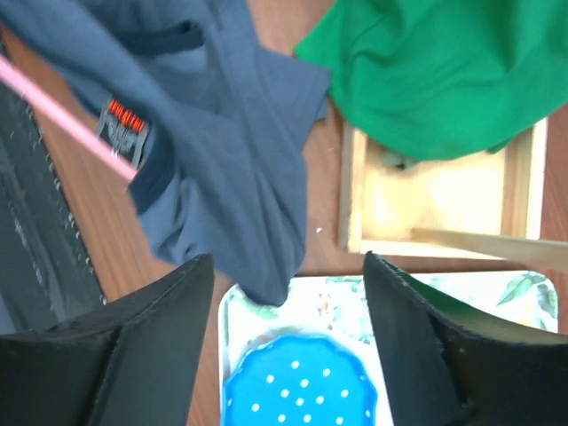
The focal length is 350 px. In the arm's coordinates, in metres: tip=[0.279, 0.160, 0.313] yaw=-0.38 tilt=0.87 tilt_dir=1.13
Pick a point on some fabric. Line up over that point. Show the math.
Fabric: at (440, 79)
Going straight down, the gripper lands at: (274, 231)
Gap right in the picture ≈ 0.175 m
Gap up in the picture ≈ 0.164 m
Picture right, in the arm's axes = (cos(yaw), sin(yaw)) = (cos(-0.38), sin(-0.38)) = (0.929, -0.371)
Picture up, in the arm's axes = (-sin(yaw), cos(yaw)) = (0.371, 0.929)
Move = gap right × picture right + gap up × picture up = 0.175 × (0.929, -0.371) + 0.164 × (0.371, 0.929) = (0.223, 0.087) m
Target = tip + move = (0.279, 0.160) + (0.223, 0.087) = (0.502, 0.247) m
Distance to move = √(0.223² + 0.087²) = 0.239 m
Lined up already (within 0.02 m)? 0.239 ≥ 0.02, so no
